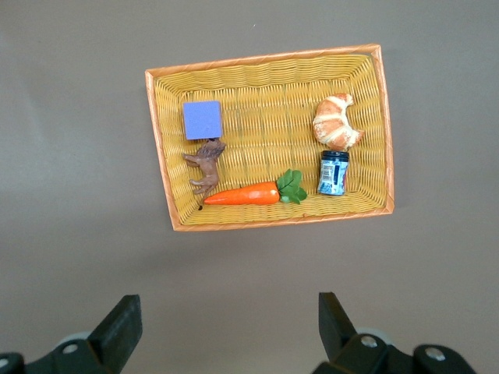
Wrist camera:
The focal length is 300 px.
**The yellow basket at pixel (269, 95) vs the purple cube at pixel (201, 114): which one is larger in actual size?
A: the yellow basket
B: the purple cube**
A

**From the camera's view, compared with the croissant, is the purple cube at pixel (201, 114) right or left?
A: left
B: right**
A

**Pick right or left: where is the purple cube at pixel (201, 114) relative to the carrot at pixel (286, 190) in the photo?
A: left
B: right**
A

